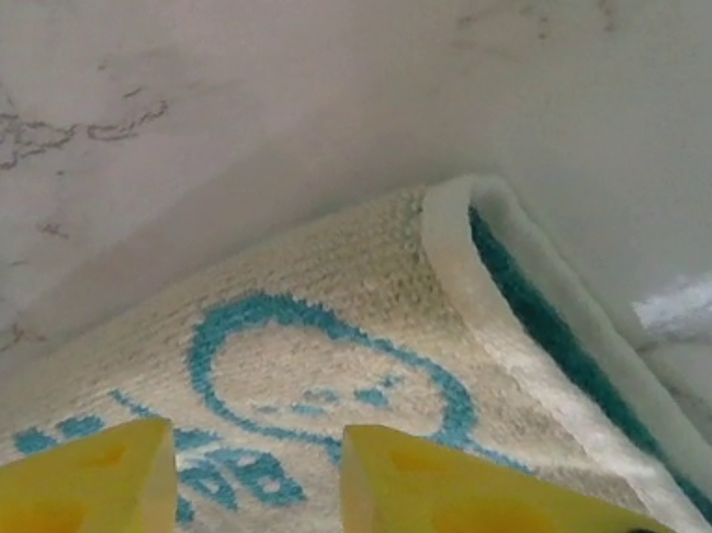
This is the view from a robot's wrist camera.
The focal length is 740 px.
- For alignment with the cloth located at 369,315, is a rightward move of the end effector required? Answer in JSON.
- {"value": true}
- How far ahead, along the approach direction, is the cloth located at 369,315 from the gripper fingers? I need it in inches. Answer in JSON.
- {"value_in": 1}
